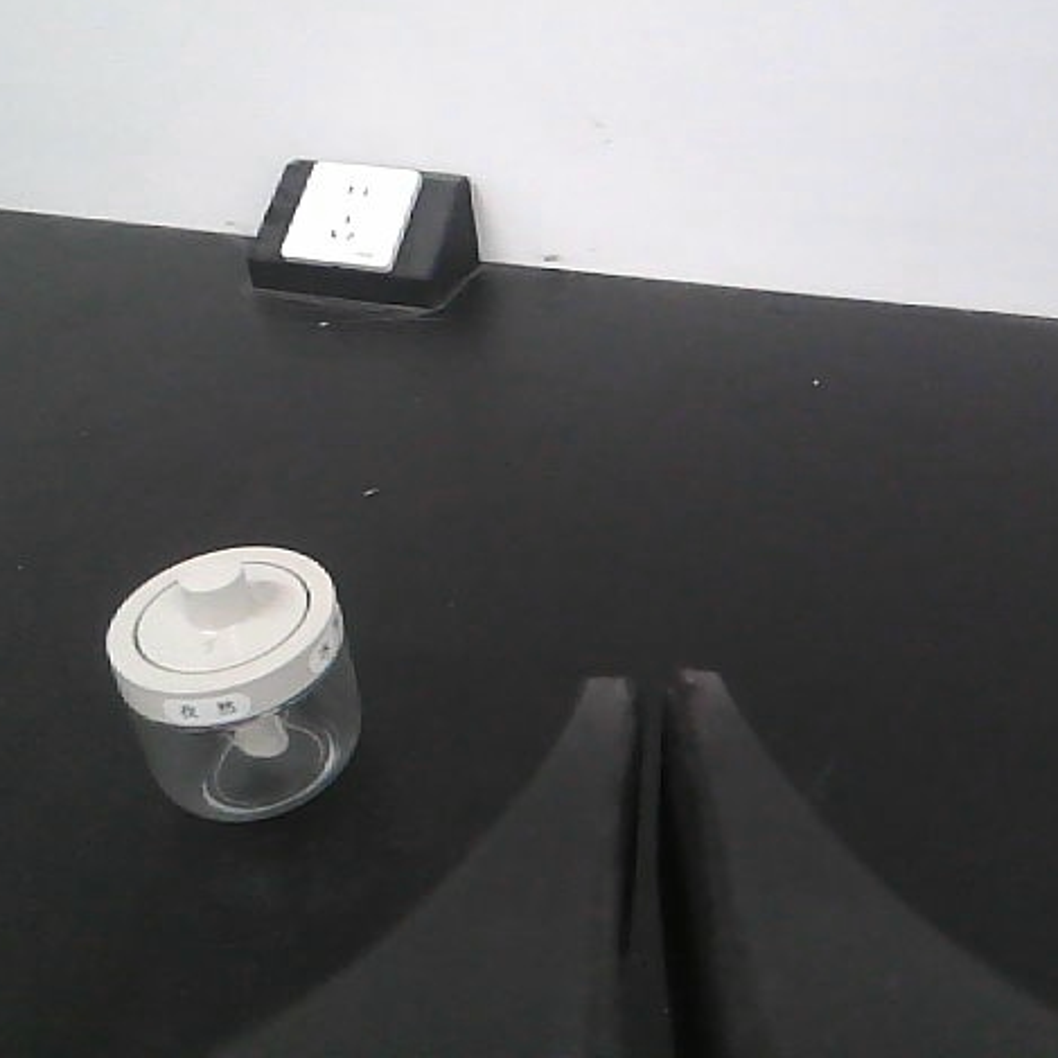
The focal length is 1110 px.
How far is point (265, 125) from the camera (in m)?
0.872
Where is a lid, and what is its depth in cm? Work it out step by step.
Location: (222, 639)
Opposite edges: (204, 554), (245, 719)
Size in pixels = √((245 − 204)² + (719 − 554)²) = 170 px
Real size ≈ 6.3 cm
Depth = focal length × real size ÷ size in pixels = 1110 × 6.3 ÷ 170 = 41.1 cm
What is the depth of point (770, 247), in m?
0.825
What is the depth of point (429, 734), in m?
0.477
